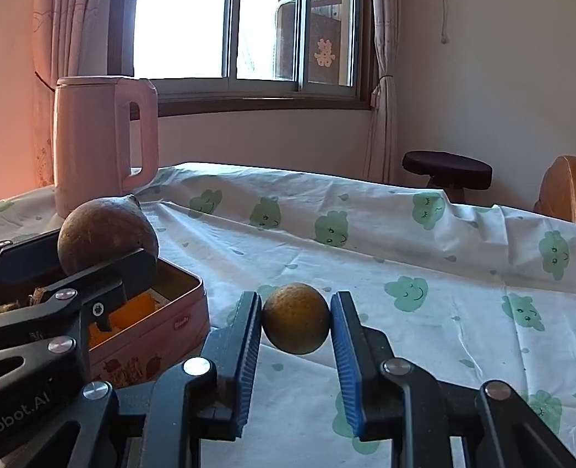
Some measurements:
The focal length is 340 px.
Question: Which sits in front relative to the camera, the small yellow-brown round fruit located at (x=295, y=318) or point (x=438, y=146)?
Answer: small yellow-brown round fruit located at (x=295, y=318)

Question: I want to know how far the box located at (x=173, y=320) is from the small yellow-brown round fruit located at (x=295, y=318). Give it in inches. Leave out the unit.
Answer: 5.3

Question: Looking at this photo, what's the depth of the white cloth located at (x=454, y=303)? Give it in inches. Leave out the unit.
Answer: 11.6

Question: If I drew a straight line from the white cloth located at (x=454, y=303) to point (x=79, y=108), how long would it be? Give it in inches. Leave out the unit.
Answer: 20.7

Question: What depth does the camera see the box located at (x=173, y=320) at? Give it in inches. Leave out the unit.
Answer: 8.6

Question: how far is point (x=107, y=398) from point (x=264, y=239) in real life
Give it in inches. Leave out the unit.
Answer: 13.8

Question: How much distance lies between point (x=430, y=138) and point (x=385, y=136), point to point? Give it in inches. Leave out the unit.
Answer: 15.4

